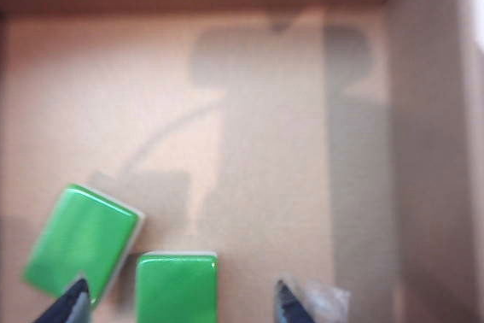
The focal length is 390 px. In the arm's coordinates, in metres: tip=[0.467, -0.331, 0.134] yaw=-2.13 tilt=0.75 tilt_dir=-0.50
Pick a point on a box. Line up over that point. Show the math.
Box: at (279, 148)
Where the gripper would land: (202, 272)
Error right in the image ≈ 0.033 m
Error up in the image ≈ 0.055 m
Image right, in the arm's axes = (cos(yaw), sin(yaw)) = (cos(-2.13), sin(-2.13)) = (-0.531, -0.848)
Image up, in the arm's axes = (-sin(yaw), cos(yaw)) = (0.848, -0.531)
Move = error right · image right + error up · image up = 0.033 · (-0.531, -0.848) + 0.055 · (0.848, -0.531) = (0.029, -0.057) m
New position = tip + move = (0.467, -0.331) + (0.029, -0.057) = (0.496, -0.388) m
Length of the move = √(0.029² + (-0.057)²) = 0.064 m
Lined up already (within 0.02 m)? 0.064 ≥ 0.02, so no
